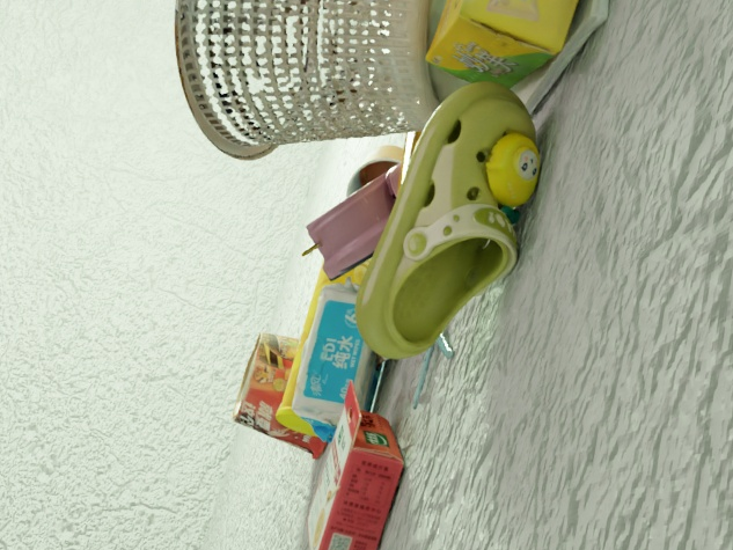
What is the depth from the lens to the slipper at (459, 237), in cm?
67.4
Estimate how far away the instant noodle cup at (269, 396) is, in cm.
123.5
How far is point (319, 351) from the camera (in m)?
1.12
